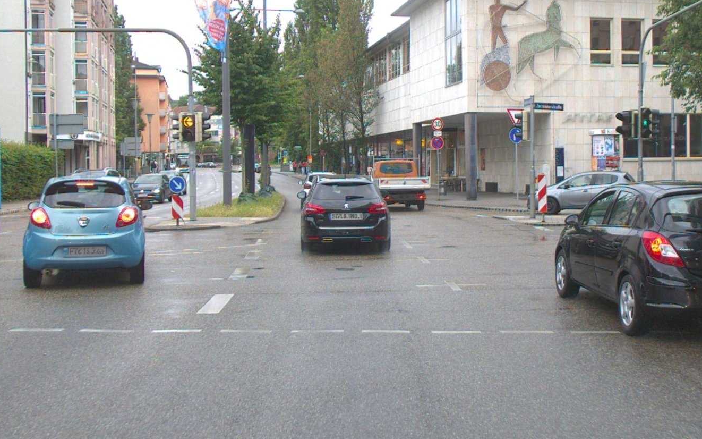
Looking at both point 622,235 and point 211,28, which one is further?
point 211,28

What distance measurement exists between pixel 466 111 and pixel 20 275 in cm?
2725

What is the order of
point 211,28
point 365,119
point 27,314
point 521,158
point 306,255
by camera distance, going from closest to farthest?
point 27,314, point 306,255, point 211,28, point 521,158, point 365,119

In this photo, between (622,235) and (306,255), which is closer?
(622,235)

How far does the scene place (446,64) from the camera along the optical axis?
137ft

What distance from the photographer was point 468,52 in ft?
125

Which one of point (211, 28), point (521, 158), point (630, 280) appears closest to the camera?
point (630, 280)

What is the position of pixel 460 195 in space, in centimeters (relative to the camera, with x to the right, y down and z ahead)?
(557, -116, 4350)

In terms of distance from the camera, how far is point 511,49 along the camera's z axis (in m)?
38.4

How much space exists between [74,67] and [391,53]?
80.7ft

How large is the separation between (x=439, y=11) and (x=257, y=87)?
45.9ft

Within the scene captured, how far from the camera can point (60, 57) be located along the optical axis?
64511mm

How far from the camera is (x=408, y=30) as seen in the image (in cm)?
5355

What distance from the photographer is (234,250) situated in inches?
690

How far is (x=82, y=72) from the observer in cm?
6851

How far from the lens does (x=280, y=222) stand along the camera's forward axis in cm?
2690

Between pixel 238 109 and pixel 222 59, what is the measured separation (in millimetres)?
2623

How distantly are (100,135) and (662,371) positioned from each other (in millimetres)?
68345

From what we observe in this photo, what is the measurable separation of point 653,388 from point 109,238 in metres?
7.92

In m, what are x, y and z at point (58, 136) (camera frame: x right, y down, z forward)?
(-17.74, -4.80, 52.79)

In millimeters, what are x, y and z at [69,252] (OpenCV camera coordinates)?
(-3797, 416, 11811)

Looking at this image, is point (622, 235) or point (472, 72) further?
point (472, 72)

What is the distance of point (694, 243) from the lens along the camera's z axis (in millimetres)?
7646
